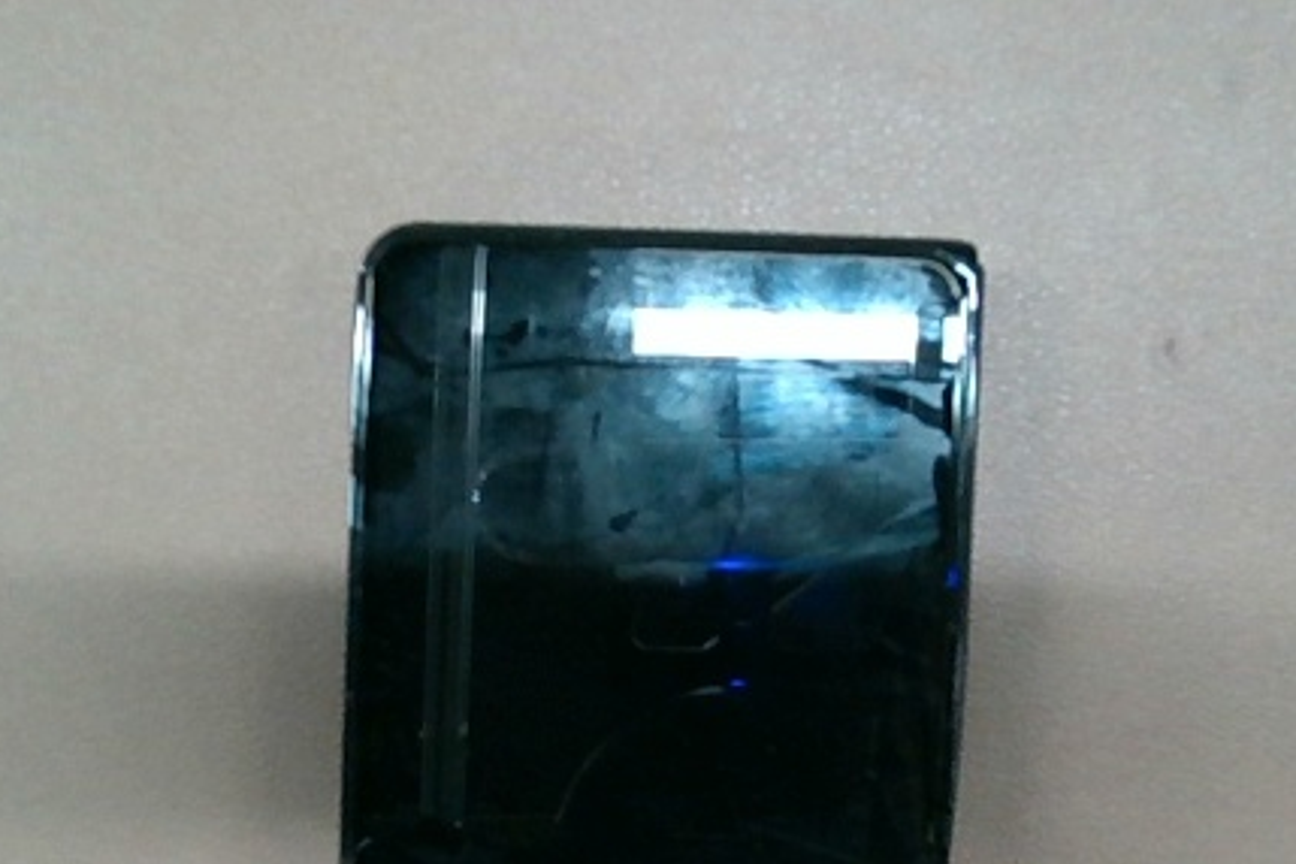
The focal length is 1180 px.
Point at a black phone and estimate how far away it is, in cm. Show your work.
Pixel: (660, 512)
Endpoints: (345, 738), (952, 752)
Size in pixels = sqrt((952 - 345)^2 + (752 - 738)^2) = 607 px
Real size: about 6.8 cm
Depth = focal length * real size / size in pixels = 1180 * 6.8 / 607 = 13.2 cm
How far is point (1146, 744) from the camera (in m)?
0.142
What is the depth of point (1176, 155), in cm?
13.7
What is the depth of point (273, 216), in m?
0.141
